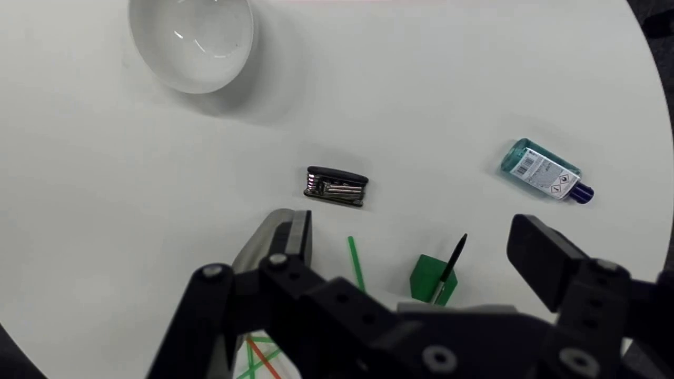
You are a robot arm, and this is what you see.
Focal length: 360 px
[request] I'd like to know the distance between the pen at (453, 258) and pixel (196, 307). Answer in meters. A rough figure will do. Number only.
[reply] 0.45
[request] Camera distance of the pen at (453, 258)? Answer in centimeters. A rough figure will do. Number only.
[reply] 49
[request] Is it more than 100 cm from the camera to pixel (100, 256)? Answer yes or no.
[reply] No
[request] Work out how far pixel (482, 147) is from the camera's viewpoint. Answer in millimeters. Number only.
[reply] 491
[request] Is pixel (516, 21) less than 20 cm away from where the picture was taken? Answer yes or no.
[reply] No
